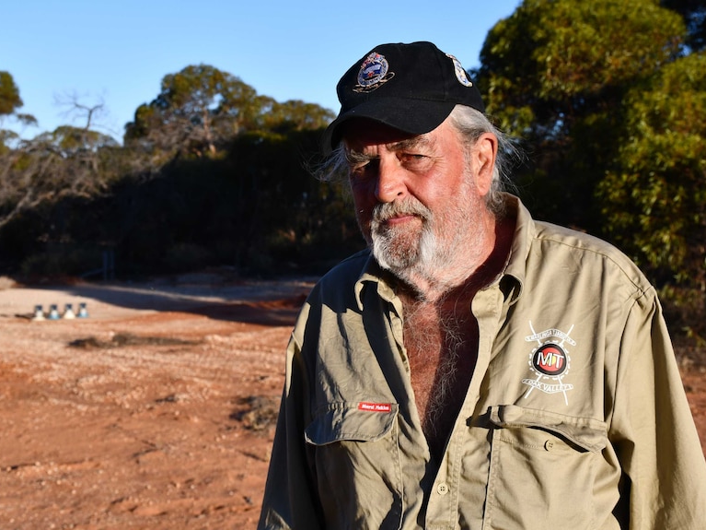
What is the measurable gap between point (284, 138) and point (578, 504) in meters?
23.0

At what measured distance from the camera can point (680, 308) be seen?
360 inches

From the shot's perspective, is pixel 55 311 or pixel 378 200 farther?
pixel 55 311

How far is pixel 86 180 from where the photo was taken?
24.1 m

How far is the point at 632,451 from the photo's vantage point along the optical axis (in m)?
1.70

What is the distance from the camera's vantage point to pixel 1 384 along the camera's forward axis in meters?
8.11

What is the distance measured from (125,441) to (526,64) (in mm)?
6411

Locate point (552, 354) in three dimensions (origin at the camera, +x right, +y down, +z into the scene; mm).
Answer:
(438, 196, 1691)

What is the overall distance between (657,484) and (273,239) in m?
24.2

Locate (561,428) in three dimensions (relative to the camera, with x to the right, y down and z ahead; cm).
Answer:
(44, 35, 164)

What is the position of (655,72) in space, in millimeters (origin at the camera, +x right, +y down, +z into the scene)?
(3369, -2140, 8576)

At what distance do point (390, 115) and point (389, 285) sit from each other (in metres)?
0.44

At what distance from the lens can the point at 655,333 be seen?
5.68ft

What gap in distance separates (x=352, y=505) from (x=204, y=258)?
24.5 meters

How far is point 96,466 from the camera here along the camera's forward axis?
5.39m

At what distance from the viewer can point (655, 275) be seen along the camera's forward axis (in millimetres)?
9276

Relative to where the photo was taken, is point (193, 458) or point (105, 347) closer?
point (193, 458)

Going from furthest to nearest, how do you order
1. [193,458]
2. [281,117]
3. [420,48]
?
[281,117]
[193,458]
[420,48]

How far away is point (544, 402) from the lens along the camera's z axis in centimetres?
167

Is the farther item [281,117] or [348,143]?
[281,117]

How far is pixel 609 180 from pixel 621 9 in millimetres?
2328

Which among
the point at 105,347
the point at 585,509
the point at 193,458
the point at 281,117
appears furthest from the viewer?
the point at 281,117

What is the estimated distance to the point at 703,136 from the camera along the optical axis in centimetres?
825
